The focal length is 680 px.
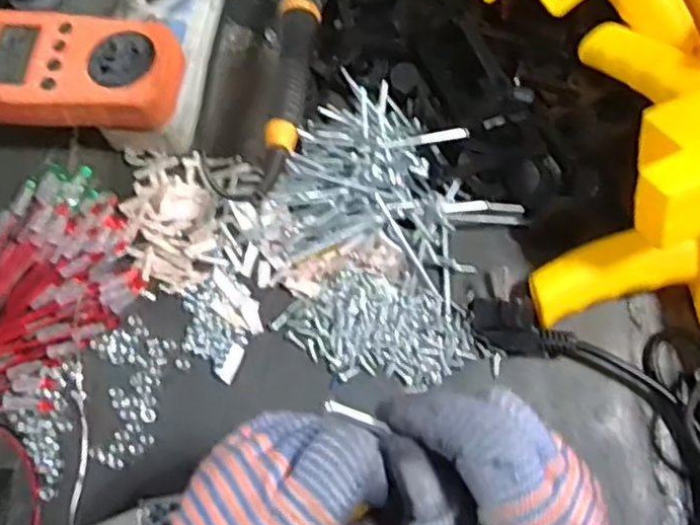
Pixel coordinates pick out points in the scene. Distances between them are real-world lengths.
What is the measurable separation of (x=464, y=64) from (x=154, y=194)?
22.9 cm

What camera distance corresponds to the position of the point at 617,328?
1.377 feet

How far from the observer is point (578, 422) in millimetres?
398

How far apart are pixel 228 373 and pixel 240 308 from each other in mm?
39

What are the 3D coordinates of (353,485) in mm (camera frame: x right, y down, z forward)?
(1, 73, 229)

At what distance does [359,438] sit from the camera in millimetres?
238

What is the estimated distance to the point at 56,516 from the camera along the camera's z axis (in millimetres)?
392

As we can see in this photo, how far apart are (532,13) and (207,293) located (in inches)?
11.25

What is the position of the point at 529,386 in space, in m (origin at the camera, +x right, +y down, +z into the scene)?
(0.107, 0.073, 0.405)

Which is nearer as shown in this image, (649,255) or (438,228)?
(649,255)

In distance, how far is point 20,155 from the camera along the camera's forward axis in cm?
48.0

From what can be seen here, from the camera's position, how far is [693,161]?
0.330 meters

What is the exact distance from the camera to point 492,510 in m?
0.218

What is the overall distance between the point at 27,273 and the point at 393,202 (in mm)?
232

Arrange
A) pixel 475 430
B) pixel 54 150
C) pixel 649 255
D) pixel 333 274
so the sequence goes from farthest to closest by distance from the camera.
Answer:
pixel 54 150, pixel 333 274, pixel 649 255, pixel 475 430

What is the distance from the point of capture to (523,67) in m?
0.438

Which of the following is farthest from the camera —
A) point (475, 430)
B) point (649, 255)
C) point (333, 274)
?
point (333, 274)

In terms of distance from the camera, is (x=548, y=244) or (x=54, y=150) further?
(x=54, y=150)

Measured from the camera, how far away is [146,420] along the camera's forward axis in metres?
0.408

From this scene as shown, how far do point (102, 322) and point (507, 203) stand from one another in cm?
26.3

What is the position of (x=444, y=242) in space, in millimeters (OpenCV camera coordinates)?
(60, -13, 431)

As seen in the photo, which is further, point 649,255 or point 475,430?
point 649,255

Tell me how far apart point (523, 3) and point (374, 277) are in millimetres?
217
